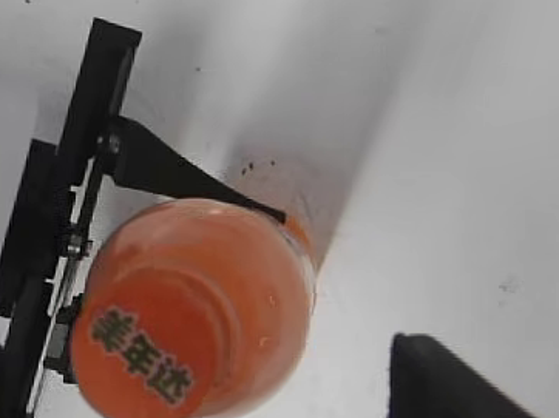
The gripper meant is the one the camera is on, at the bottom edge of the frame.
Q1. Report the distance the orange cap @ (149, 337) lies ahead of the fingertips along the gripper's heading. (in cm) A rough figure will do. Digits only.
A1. 2

